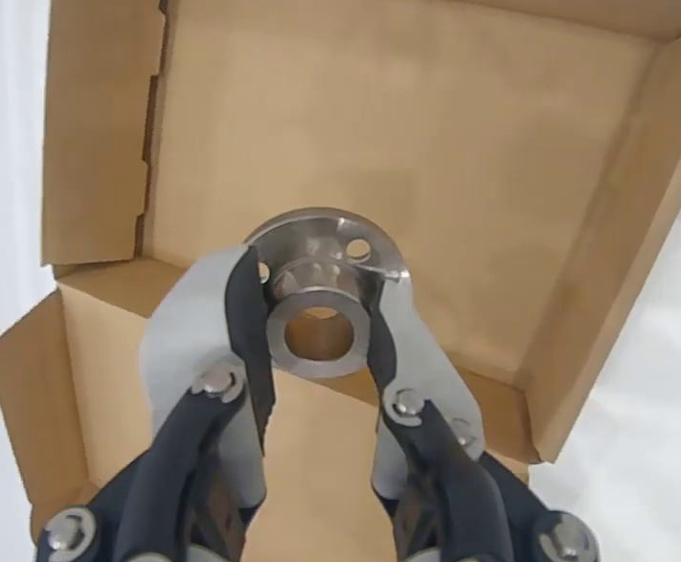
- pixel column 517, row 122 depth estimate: 25.5 cm
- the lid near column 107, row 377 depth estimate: 30.5 cm
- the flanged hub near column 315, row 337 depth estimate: 14.0 cm
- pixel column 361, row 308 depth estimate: 13.0 cm
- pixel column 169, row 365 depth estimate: 9.9 cm
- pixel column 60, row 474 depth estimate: 33.6 cm
